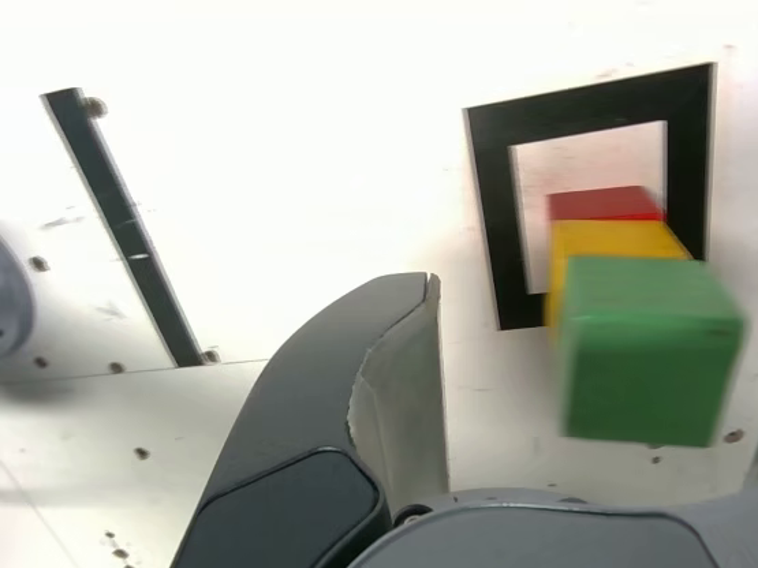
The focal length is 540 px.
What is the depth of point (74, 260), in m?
0.284
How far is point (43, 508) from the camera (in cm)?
39.3
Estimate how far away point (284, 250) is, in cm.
26.5
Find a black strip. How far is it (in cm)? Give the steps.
Position in the image: (89, 153)
Edge pixels: (59, 90), (196, 365)
Apparent size = √((196 - 59)² + (365 - 90)²) = 307 px
Actual size ≈ 15.0 cm
Distance = focal length × actual size / apparent size = 540 × 15.0 / 307 = 26.4 cm
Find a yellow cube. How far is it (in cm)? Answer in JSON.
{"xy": [575, 238], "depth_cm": 18.0}
